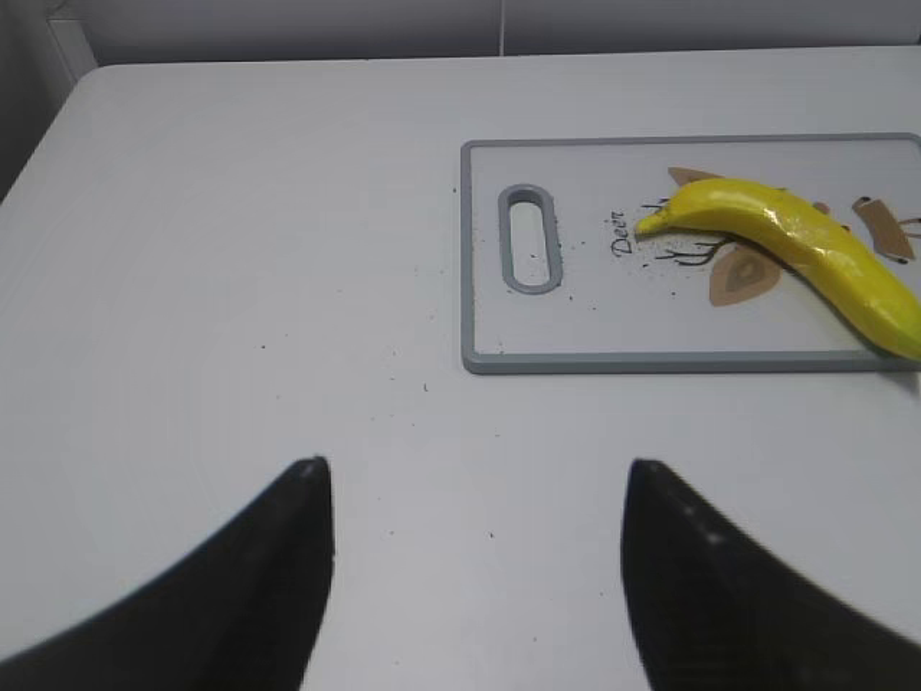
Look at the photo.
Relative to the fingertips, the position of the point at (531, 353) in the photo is higher.
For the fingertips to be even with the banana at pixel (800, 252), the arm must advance 0.337 metres.
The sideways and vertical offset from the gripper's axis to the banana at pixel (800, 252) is 0.208 metres to the right and 0.042 metres down.
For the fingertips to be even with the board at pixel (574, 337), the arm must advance 0.302 metres.
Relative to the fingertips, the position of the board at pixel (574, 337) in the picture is higher.
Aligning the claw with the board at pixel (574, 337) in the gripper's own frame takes 0.064 metres to the right and 0.087 metres down.
